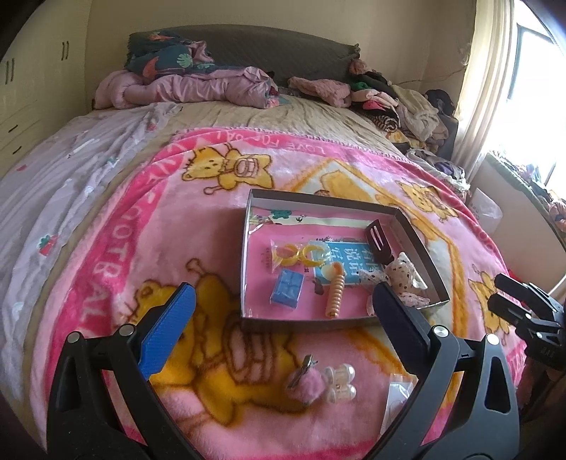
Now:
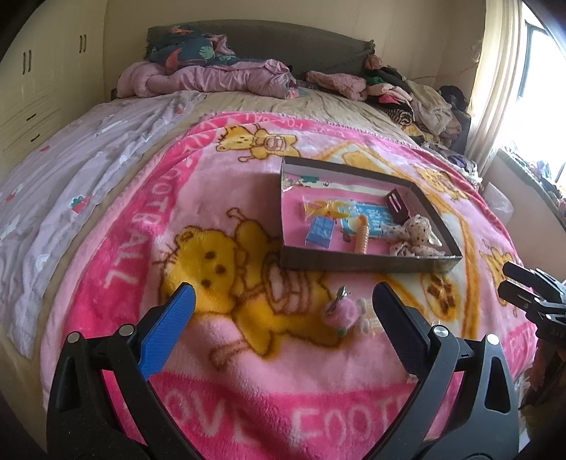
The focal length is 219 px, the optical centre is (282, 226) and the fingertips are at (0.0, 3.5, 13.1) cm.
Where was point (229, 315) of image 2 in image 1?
[190, 386]
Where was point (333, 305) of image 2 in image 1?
[296, 379]
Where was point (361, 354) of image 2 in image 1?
[328, 417]
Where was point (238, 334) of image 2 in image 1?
[200, 407]
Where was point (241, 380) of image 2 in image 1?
[205, 448]
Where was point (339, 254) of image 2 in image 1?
[306, 322]
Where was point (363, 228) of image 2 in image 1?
[338, 278]
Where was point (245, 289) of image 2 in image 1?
[205, 360]
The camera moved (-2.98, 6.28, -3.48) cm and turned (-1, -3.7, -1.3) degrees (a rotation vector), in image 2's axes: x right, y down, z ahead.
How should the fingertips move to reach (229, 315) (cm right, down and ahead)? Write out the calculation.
Match in image 1: (190, 386)
Lens distortion: too large to triangulate
Estimated depth ~ 19.9 cm
Right of the camera ~ -5.3 cm
Down from the camera ~ 8.8 cm
Offset = (right, down, depth) - fingertips = (-5.3, 8.8, 19.9) - (0.0, 3.5, 13.1) = (-5.3, 5.3, 6.8) cm
Would closing now pinch that exact spot? no
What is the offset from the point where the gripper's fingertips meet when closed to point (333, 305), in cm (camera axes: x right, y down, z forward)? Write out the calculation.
Match in image 1: (296, 379)
Lens distortion: too large to triangulate
Estimated depth ~ 20.4 cm
Right of the camera ~ 5.1 cm
Down from the camera ~ 8.0 cm
Offset = (right, down, depth) - fingertips = (5.1, 8.0, 20.4) - (0.0, 3.5, 13.1) = (5.1, 4.5, 7.3) cm
Would closing now pinch that exact spot? no
